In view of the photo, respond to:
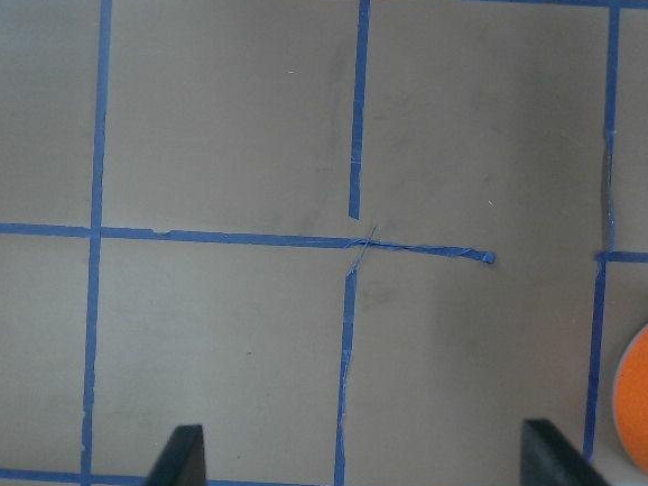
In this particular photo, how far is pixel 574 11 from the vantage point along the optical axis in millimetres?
495

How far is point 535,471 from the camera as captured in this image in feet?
0.445

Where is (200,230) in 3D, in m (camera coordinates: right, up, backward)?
(-0.119, 0.012, -0.498)

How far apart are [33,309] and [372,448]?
13.95 inches

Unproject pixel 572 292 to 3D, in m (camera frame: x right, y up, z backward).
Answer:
(0.239, -0.047, -0.502)

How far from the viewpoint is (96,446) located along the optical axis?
501 millimetres

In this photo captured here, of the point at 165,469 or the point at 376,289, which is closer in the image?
the point at 165,469

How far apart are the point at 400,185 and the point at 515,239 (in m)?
0.121

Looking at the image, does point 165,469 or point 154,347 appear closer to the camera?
point 165,469

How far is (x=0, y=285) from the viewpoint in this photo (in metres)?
0.497

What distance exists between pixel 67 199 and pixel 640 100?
1.821ft

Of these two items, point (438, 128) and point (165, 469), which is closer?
point (165, 469)

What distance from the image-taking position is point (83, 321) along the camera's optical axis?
1.635ft

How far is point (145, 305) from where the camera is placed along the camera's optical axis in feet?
1.636

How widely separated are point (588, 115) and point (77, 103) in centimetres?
48.6

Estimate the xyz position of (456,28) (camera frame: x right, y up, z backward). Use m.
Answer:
(0.126, 0.203, -0.495)

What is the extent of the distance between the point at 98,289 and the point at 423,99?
36.0cm

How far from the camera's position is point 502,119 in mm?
498

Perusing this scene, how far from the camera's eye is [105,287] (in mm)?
498

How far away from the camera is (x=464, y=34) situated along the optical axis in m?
0.495

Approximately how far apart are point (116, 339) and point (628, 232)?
0.503 meters
